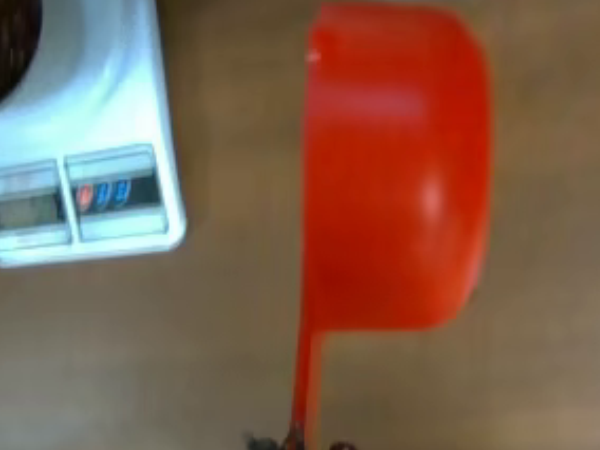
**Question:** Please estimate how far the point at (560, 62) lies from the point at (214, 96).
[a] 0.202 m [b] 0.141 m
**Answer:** [a] 0.202 m

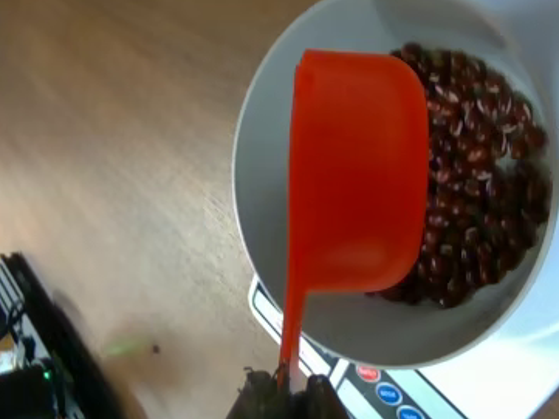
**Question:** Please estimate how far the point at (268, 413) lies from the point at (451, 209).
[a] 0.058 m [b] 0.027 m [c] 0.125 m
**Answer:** [c] 0.125 m

